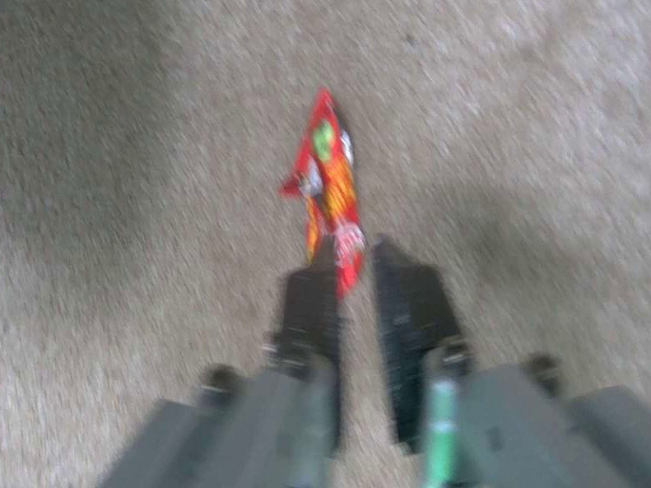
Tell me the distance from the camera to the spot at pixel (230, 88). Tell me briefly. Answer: Looks like 9.0 inches.
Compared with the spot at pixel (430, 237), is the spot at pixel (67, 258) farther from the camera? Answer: yes
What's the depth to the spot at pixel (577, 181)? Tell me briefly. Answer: Depth: 7.9 inches.
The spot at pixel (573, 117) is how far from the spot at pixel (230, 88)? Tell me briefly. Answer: About 7.1 inches.
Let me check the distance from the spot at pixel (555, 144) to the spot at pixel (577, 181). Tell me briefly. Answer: The distance is about 0.7 inches.
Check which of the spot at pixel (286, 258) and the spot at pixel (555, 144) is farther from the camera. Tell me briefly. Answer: Probably the spot at pixel (286, 258).
